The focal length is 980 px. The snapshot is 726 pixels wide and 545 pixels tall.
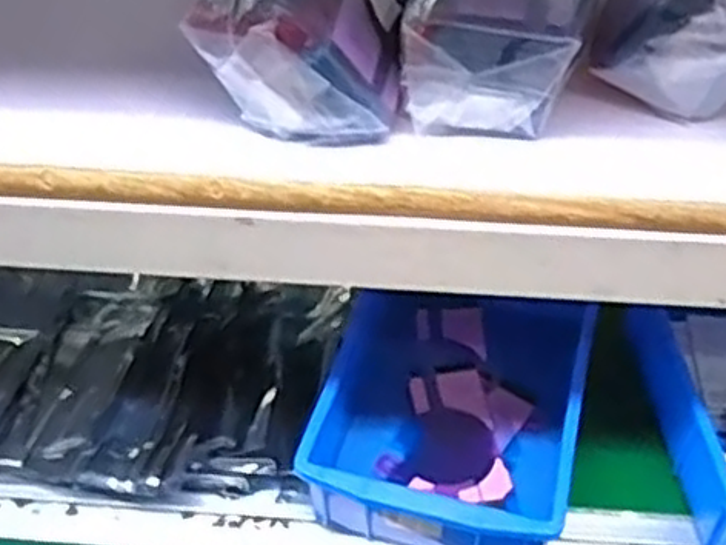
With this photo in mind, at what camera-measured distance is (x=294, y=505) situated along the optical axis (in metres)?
0.538

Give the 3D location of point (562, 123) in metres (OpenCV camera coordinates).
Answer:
(0.082, -0.061, 0.408)

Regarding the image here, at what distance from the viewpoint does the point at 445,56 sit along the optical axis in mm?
367

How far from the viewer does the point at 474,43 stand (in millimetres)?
363

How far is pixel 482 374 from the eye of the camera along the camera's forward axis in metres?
0.584

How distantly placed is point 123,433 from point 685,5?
1.186 feet

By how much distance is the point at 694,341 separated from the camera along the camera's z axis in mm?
591

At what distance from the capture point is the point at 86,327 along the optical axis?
1.932ft

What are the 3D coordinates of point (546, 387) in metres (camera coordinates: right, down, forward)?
(0.108, 0.068, 0.579)

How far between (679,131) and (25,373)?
0.388 m

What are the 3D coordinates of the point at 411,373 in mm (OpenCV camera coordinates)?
(29, 60, 581)

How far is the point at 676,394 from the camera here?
53.3 centimetres

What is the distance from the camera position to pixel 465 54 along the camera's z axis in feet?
1.199

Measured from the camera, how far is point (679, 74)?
379 millimetres
